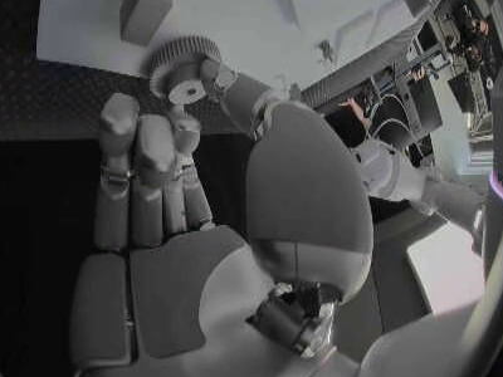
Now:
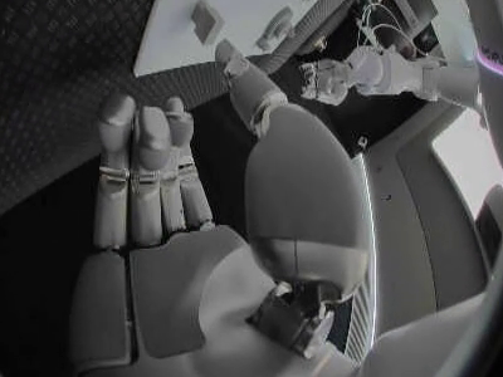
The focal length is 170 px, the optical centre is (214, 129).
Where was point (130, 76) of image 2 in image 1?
[36, 59]
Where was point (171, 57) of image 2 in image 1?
[99, 55]
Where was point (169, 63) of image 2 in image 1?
[97, 64]
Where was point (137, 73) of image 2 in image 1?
[41, 59]
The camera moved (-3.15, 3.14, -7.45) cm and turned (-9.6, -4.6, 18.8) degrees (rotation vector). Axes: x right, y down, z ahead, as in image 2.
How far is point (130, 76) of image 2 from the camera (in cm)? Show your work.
Match in image 1: (36, 59)
Lens distortion: too large to triangulate
Depth by eye: about 14.5 cm
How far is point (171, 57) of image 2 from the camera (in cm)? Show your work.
Match in image 1: (99, 55)
Lens distortion: too large to triangulate
Depth by eye: about 16.2 cm
